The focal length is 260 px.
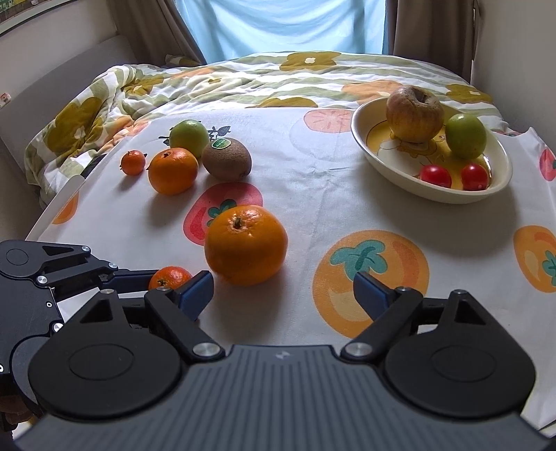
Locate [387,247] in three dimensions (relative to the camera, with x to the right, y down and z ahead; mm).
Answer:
(88, 28, 199)

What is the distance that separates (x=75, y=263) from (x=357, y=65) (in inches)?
45.77

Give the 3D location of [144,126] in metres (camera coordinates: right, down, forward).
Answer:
(-0.262, -0.166, 0.427)

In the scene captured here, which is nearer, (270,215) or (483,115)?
(270,215)

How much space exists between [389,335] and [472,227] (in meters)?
0.204

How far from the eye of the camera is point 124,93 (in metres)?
0.981

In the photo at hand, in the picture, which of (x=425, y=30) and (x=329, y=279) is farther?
(x=425, y=30)

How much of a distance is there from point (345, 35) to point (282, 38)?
39.1cm

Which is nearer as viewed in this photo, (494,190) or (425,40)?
(494,190)

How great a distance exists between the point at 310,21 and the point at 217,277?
1594mm

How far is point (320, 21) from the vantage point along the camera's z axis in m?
1.219

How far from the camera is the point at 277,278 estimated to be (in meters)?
0.195

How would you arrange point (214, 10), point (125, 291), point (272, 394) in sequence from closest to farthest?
point (272, 394) → point (125, 291) → point (214, 10)

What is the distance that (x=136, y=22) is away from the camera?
1.175 meters

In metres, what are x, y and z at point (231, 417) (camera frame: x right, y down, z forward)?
(-0.009, 0.037, 0.036)

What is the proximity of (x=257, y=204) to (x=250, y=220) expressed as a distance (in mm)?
77

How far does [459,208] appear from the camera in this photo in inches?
8.35

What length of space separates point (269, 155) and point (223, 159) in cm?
6.5

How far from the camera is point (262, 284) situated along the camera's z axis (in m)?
0.193

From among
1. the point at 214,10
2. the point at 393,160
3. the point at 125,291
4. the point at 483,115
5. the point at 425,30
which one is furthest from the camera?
the point at 214,10

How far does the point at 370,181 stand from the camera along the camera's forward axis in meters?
0.251

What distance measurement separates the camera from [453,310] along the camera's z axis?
0.068 metres

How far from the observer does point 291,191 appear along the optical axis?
0.841 ft
